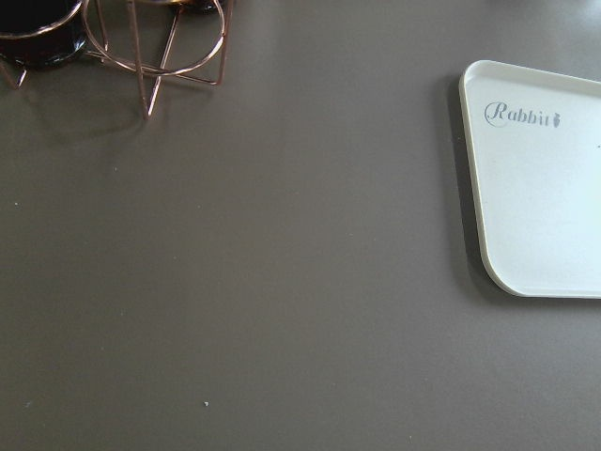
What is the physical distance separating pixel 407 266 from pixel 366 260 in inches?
1.32

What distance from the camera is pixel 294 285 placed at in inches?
12.22

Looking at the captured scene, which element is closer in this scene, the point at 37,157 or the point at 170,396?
the point at 170,396

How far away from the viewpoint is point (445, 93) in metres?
0.401

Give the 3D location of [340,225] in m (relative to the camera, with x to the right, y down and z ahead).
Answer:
(0.030, -0.002, 0.334)

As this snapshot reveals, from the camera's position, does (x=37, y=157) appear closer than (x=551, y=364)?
Yes

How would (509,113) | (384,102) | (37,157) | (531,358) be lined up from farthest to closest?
(509,113) → (384,102) → (531,358) → (37,157)

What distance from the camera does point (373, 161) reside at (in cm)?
35.9

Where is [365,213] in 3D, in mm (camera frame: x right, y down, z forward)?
(51, -11, 342)

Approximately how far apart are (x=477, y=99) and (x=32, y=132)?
368mm

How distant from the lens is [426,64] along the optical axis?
0.406 meters

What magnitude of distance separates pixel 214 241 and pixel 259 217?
0.037 m

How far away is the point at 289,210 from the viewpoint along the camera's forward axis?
0.326 metres

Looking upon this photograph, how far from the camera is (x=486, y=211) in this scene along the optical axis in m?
0.372

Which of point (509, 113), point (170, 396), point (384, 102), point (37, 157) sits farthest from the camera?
point (509, 113)

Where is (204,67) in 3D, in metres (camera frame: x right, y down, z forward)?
(-0.076, -0.127, 0.344)

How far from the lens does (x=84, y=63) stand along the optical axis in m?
0.320

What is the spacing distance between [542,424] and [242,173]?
0.965ft

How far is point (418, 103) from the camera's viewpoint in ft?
1.276

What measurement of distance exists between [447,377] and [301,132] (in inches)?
8.51

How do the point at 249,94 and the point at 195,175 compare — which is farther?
the point at 249,94

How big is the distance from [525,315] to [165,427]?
11.11 inches

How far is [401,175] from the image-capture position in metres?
0.362
